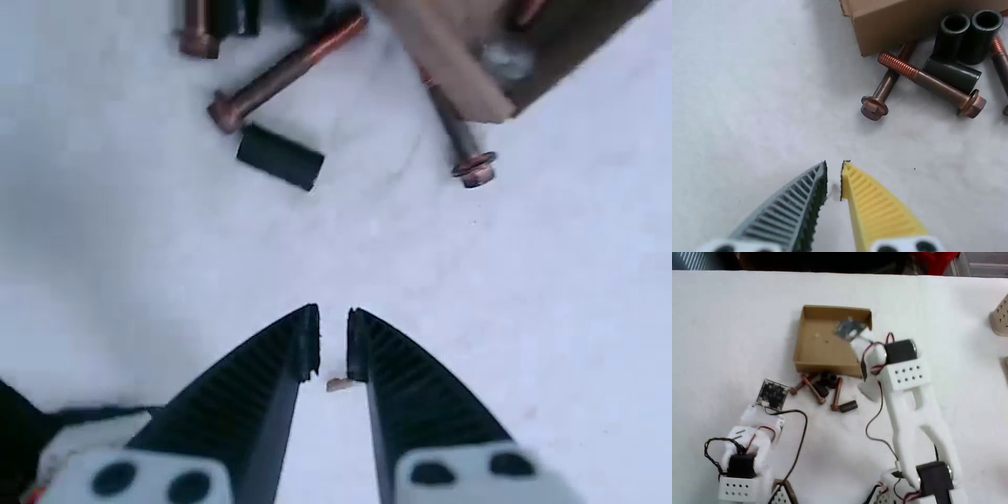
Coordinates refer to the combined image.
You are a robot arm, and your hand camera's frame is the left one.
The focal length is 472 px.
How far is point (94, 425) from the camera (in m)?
0.246
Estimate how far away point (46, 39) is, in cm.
18.9
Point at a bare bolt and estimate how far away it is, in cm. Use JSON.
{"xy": [283, 68], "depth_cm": 18.5}
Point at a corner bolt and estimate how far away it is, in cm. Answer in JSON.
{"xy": [457, 127], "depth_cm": 20.2}
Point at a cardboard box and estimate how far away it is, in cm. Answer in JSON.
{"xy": [450, 68], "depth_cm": 16.3}
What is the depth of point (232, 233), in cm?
22.0
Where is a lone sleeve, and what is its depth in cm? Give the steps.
Position in the image: (279, 158)
Edges: (241, 140), (317, 173)
Span in pixels = √((317 - 241)² + (173 - 140)²) = 83 px
True span ≈ 3.4 cm
Distance from the camera = focal length × true span / span in pixels = 472 × 3.4 / 83 = 19.3 cm
